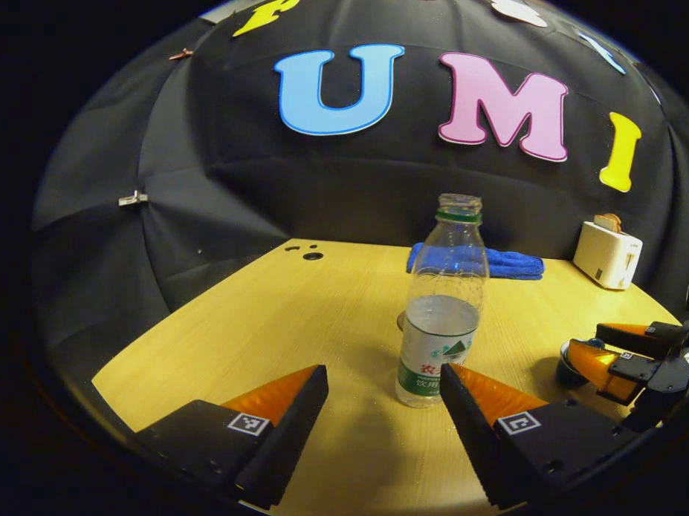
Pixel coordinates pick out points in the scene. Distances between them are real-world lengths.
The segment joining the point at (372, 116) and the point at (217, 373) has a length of 24 in.
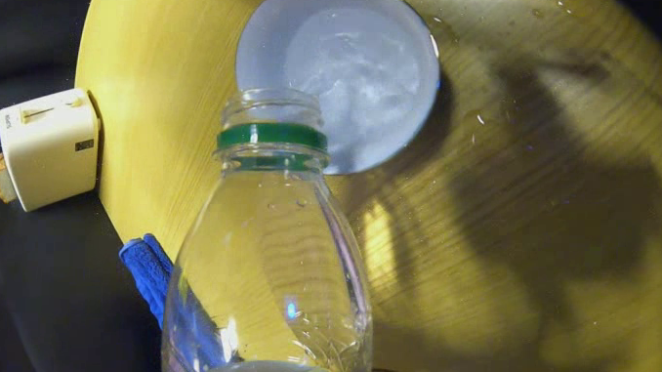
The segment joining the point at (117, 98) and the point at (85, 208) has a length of 11 in.
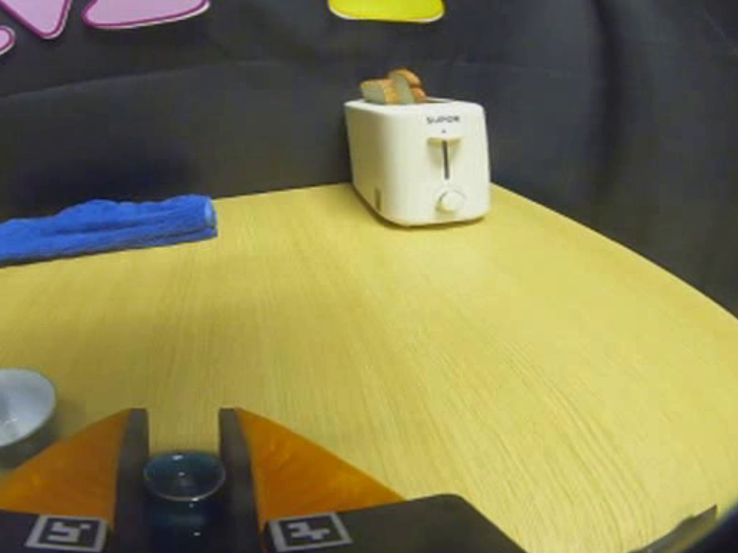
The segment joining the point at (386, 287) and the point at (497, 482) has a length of 9 in.
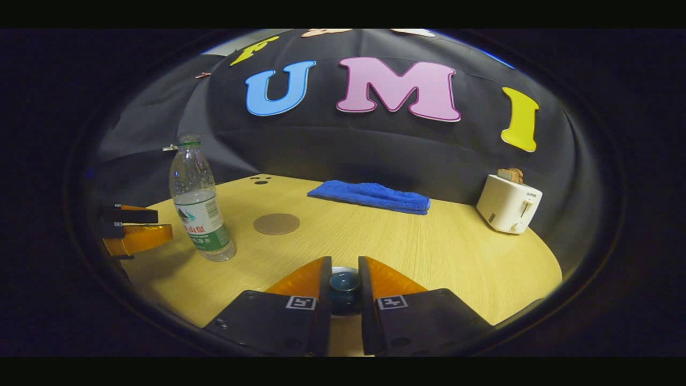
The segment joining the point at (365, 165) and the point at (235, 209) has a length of 17 in.
